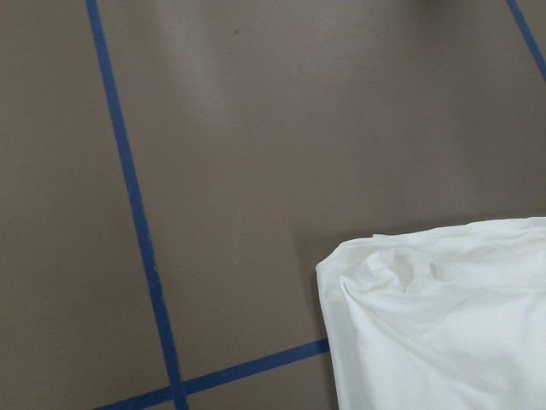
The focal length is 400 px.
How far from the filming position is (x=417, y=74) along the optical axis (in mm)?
369

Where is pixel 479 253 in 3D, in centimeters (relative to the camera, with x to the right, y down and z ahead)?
(17.2, 3.8, 33.0)

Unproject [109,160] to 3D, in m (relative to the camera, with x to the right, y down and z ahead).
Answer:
(-0.137, -0.040, 0.333)

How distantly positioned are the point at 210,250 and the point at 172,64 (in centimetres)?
17.2

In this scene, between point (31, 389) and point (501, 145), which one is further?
point (501, 145)

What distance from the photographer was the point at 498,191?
0.346m

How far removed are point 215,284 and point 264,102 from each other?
0.537ft

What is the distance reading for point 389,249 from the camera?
325 mm

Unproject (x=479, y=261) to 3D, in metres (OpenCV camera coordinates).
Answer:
(0.170, 0.045, 0.327)

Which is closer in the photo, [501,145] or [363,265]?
[363,265]

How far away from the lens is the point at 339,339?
304 millimetres

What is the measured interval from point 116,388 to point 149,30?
0.997ft

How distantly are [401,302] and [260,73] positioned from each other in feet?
0.759

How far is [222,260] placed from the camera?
0.318 meters

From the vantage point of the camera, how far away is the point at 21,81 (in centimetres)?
34.4

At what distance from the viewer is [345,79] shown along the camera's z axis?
1.191ft

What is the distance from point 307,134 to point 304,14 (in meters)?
0.124

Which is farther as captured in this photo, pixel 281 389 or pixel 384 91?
pixel 384 91

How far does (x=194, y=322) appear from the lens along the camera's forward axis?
30.6 centimetres

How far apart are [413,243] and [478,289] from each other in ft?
0.203

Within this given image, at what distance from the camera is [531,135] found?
1.185 ft
